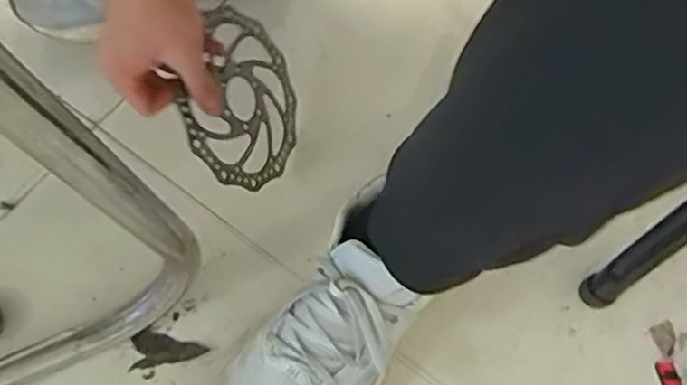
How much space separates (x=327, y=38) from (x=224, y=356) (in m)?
0.336

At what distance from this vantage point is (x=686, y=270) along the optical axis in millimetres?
584

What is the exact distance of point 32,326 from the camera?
22.19 inches

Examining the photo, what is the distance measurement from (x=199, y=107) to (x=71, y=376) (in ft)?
0.789

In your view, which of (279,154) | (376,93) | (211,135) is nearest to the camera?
(211,135)

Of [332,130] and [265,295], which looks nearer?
[265,295]

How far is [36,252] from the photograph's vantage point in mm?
590

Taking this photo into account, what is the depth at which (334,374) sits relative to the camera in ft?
1.574

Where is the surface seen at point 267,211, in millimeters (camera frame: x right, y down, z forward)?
(-68, 17, 610)

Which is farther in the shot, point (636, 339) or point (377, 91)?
point (377, 91)

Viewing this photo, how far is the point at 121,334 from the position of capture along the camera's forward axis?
0.541 metres

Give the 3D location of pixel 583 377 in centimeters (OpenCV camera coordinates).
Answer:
(19.0, 14.7, 55.2)

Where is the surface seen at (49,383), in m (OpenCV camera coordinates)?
(-0.235, 0.153, 0.539)

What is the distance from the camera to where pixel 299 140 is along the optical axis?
25.47 inches

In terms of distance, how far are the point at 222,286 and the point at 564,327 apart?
0.940 feet

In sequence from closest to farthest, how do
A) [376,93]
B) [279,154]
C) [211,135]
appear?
[211,135]
[279,154]
[376,93]

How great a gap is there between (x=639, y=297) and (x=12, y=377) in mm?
509

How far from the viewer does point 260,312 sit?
1.871ft

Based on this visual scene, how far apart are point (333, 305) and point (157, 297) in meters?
0.149

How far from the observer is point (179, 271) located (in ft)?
1.679

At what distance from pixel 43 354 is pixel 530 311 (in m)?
0.390

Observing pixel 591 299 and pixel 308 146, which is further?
pixel 308 146

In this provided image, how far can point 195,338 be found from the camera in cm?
56.2
